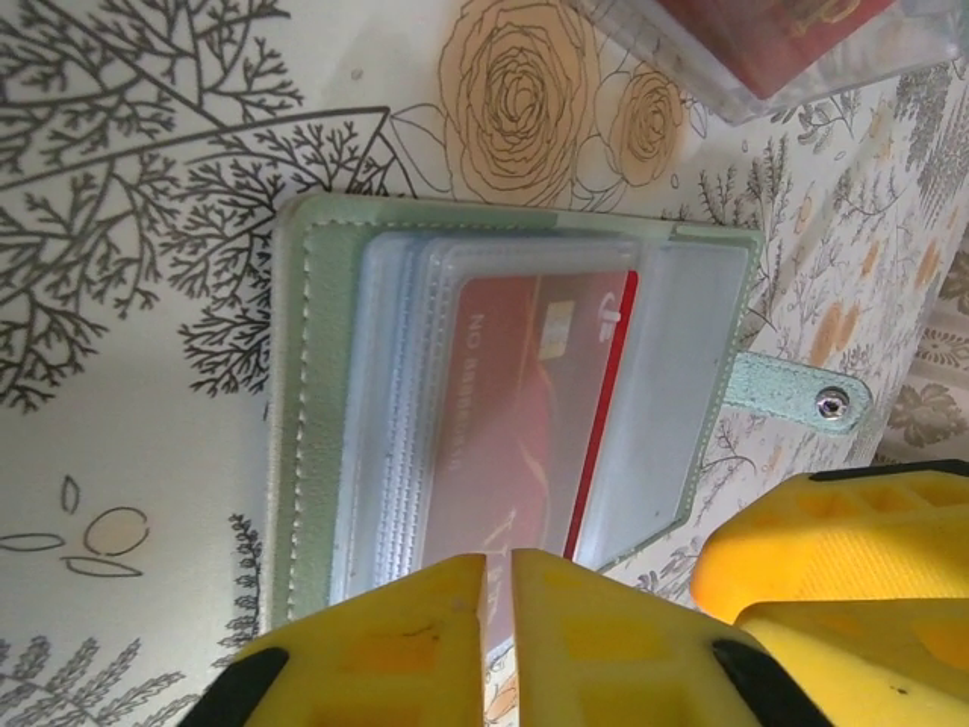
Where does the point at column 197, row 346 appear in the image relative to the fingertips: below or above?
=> above
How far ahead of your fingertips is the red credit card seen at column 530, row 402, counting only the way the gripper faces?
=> about 1.1in
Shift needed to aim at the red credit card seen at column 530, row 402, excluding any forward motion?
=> 0.2in right / 0.7in up
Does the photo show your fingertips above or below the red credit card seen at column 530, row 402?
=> below
